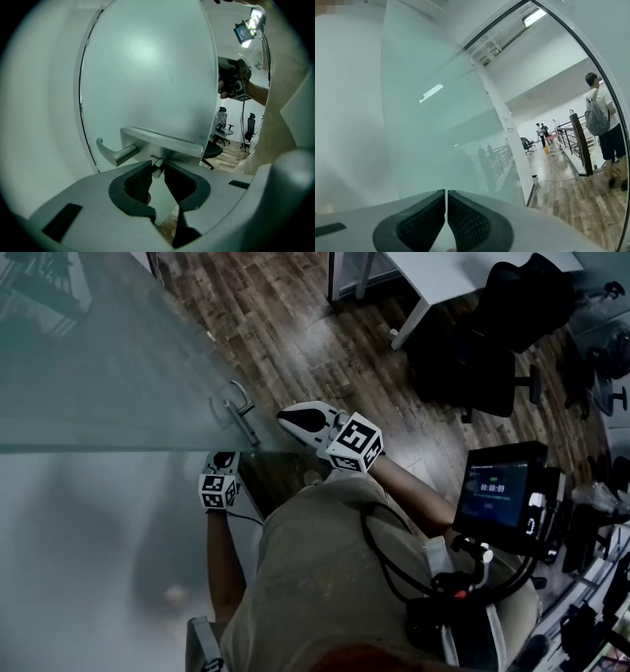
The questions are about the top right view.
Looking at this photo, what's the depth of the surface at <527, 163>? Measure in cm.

Approx. 239.8 cm.

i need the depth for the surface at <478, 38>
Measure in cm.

Approx. 104.3 cm.

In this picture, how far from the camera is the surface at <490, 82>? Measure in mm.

Approx. 2683 mm.

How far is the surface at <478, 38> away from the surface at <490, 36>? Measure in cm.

Approx. 125.4 cm.

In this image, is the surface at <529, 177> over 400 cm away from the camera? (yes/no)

No.

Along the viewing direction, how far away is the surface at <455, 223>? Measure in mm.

Approx. 80 mm.

